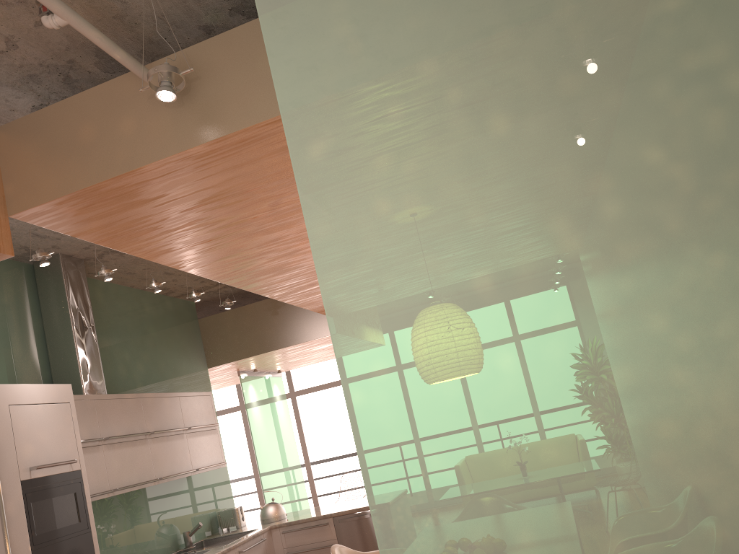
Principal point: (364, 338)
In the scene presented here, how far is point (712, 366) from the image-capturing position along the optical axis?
960mm

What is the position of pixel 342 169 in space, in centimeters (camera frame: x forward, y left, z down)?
(115, 4, -31)

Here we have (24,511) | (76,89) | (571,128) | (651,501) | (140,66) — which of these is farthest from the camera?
(24,511)

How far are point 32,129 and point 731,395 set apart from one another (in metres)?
2.76

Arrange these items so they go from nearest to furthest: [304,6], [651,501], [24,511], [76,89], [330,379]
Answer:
[651,501]
[304,6]
[76,89]
[24,511]
[330,379]

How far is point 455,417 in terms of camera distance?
1.06 metres

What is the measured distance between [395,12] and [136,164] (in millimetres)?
1676

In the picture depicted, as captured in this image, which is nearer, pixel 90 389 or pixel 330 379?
pixel 90 389

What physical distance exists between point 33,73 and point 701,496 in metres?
2.97

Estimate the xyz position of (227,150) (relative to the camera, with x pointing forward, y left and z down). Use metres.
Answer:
(2.53, 0.54, -0.75)

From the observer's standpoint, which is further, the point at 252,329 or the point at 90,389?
the point at 252,329

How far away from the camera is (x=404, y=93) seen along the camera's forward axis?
1.12 meters

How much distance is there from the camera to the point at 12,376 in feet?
14.7

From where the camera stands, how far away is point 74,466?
12.6 feet

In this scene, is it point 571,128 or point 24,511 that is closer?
point 571,128

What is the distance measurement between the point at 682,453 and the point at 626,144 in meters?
0.49

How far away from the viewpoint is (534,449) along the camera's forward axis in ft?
3.35

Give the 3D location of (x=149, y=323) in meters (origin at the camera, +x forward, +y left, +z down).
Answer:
(6.26, 2.11, -0.15)

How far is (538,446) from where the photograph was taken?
1021 mm

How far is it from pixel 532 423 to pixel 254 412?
23.8 ft

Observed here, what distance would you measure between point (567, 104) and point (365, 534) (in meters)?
5.20

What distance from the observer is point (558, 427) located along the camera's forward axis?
1.01 metres

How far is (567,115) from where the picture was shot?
1044mm
